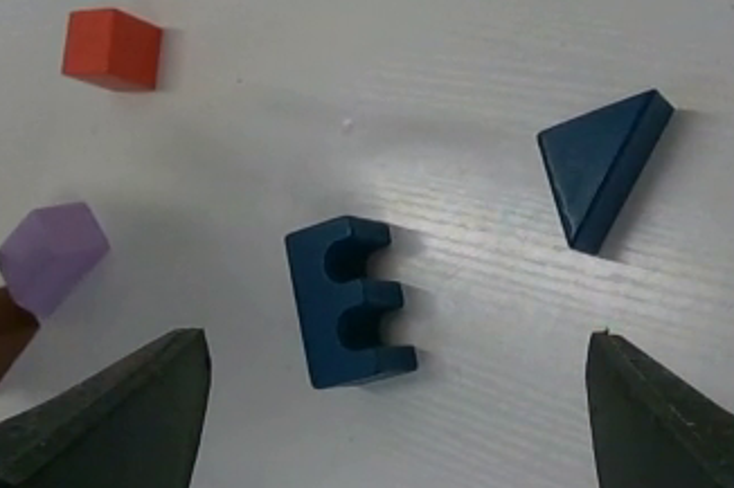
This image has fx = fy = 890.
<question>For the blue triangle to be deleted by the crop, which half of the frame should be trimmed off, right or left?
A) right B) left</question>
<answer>A)</answer>
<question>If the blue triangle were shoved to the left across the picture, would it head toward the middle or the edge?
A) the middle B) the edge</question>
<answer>A)</answer>
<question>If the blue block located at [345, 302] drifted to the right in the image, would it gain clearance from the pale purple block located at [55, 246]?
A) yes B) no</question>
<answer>A)</answer>
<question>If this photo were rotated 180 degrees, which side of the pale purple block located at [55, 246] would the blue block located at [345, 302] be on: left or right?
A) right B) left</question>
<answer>B)</answer>
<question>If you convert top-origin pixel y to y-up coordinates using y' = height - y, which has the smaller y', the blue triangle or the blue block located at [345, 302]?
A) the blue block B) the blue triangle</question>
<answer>A)</answer>
